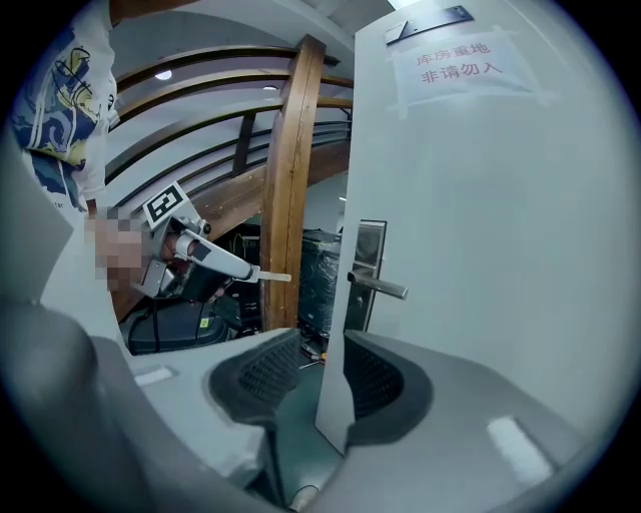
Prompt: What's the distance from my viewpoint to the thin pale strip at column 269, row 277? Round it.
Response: approx. 21 cm

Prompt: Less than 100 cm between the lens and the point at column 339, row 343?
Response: yes

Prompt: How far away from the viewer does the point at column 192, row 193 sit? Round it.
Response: approx. 133 cm

